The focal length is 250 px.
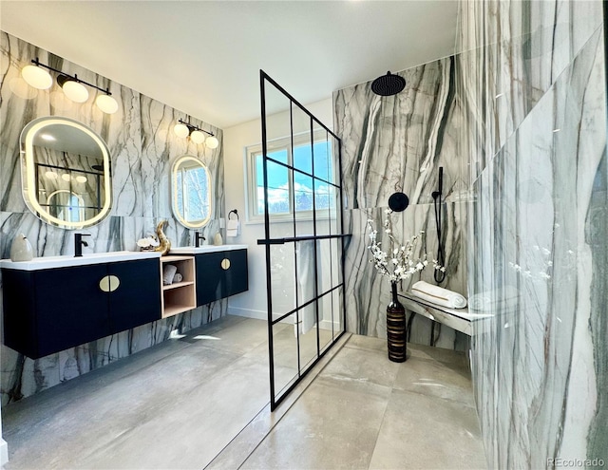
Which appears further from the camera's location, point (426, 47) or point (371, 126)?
point (371, 126)

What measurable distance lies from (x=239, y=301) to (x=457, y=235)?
8.92ft

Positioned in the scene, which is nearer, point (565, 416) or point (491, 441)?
point (565, 416)

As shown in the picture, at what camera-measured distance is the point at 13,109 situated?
1.79 m

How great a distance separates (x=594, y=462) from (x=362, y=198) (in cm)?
234

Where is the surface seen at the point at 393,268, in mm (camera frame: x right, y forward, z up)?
(863, 2395, -320)

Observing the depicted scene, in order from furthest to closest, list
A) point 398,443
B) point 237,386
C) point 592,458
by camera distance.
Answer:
point 237,386 > point 398,443 > point 592,458

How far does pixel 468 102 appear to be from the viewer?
147 centimetres

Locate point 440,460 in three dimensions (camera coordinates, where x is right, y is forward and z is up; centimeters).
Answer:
(64, 117, -106)

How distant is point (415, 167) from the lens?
7.60ft

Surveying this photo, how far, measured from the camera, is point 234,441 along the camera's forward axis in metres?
1.32

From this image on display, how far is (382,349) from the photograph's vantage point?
2248mm

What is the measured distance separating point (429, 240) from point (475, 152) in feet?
3.69

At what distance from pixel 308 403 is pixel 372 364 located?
0.68m

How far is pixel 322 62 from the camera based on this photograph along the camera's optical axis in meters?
2.18

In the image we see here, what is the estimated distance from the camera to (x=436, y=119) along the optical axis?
2236 mm

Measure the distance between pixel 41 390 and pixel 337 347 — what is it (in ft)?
7.58

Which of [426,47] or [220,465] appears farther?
[426,47]

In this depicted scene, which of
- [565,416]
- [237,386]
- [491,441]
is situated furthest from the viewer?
[237,386]

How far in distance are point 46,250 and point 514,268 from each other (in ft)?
9.24

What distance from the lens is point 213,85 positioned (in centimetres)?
246

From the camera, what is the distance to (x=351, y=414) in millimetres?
1480

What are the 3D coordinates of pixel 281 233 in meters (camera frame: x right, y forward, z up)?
(-0.17, 1.85, 0.01)
